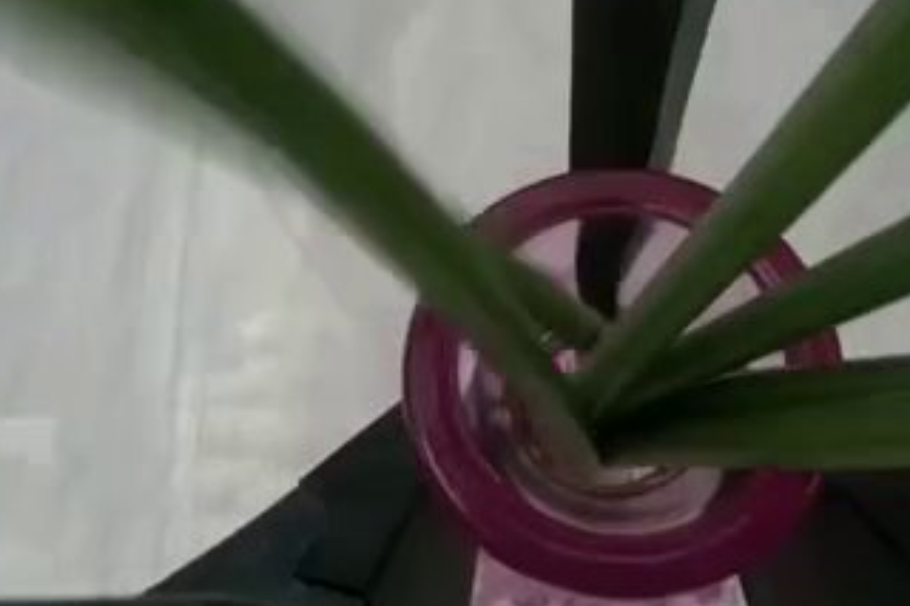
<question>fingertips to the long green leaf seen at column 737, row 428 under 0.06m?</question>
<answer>yes</answer>
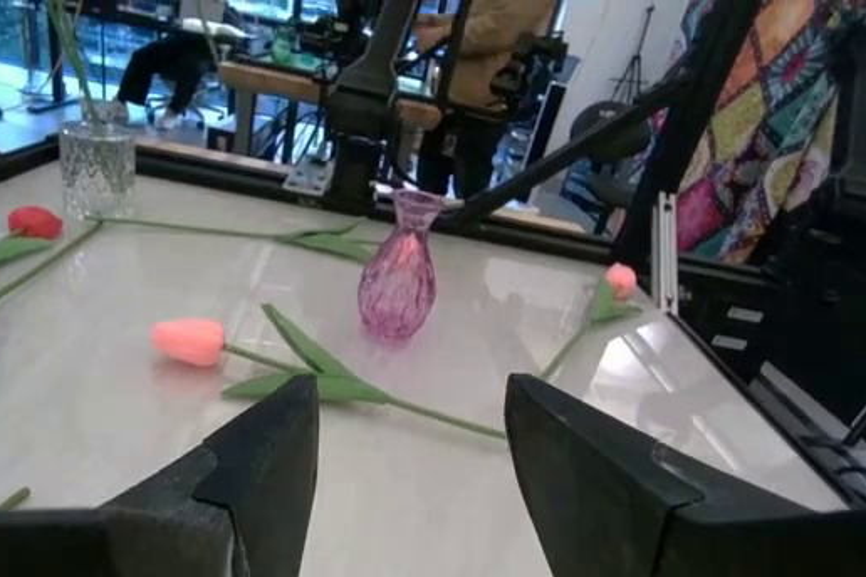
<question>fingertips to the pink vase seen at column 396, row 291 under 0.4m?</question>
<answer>yes</answer>
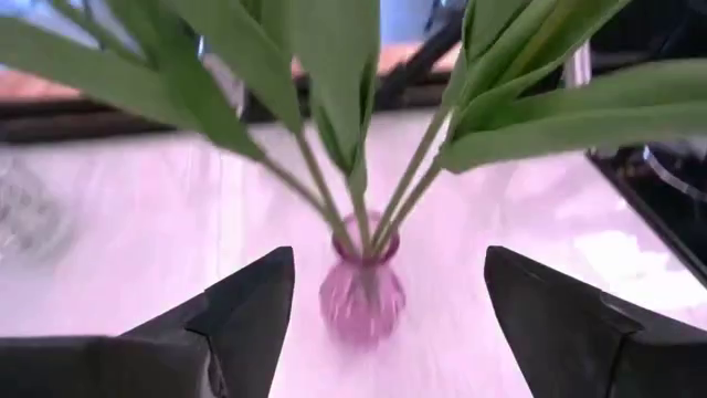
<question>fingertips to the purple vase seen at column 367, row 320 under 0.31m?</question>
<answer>yes</answer>
